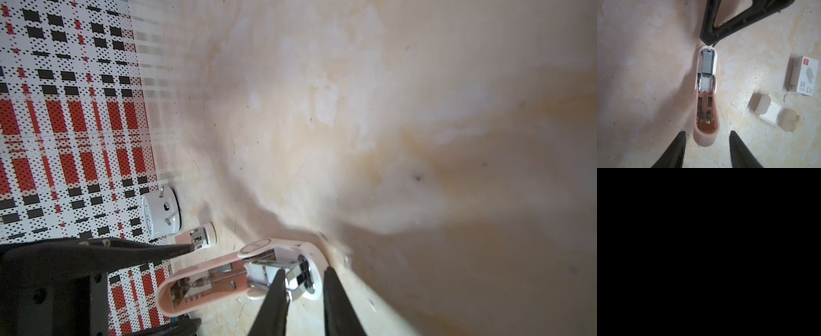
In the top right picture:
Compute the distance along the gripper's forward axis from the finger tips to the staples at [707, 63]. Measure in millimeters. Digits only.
67
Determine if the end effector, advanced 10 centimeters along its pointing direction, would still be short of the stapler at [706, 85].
No
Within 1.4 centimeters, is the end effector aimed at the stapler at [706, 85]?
No
